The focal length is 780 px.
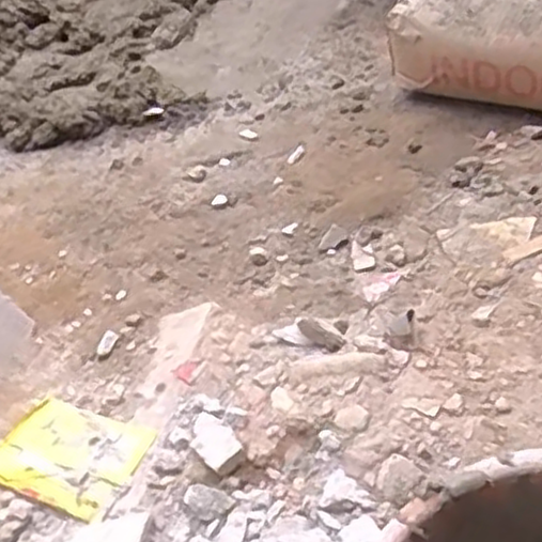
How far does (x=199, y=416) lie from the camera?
2.505ft

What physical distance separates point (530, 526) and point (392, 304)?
1.294ft

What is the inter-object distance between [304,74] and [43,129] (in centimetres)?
42.1

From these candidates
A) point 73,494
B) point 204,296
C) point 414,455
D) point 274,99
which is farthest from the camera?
point 274,99

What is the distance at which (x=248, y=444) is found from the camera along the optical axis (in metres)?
0.735

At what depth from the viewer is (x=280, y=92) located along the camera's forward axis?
1.274 meters

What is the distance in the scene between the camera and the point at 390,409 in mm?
717

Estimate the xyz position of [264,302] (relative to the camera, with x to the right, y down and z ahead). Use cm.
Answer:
(-0.5, 3.6, 91.8)

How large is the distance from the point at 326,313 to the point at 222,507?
0.265 meters

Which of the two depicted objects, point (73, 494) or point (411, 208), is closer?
point (73, 494)

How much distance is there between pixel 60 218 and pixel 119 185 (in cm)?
9.6

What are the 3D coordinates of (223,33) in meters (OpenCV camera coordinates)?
(-0.081, -0.426, 1.403)

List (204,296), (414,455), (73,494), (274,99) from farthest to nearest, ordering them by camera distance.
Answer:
(274,99) → (204,296) → (73,494) → (414,455)

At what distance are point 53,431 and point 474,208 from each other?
532 mm

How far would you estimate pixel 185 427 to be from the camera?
2.508ft

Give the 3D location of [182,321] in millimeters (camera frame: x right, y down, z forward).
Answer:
(-97, 56, 890)

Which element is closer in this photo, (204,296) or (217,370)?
(217,370)

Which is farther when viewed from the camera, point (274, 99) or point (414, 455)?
point (274, 99)

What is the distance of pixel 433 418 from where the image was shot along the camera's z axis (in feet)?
2.301

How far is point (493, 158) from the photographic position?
1004 millimetres

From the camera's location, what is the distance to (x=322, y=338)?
80.7 centimetres

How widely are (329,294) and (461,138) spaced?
0.338m

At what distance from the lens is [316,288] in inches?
36.11
